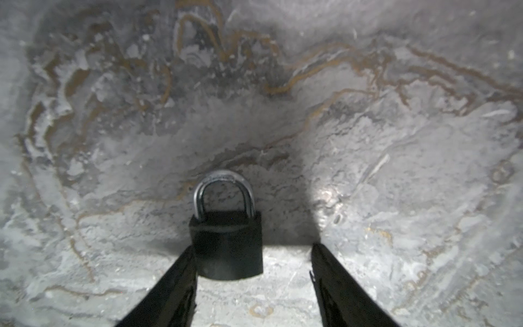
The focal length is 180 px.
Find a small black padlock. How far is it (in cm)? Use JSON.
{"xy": [226, 233], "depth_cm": 7.8}
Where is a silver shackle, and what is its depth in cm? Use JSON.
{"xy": [222, 175], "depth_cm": 8.1}
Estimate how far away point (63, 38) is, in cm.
6.6
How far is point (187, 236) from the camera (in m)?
0.093
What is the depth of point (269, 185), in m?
0.084
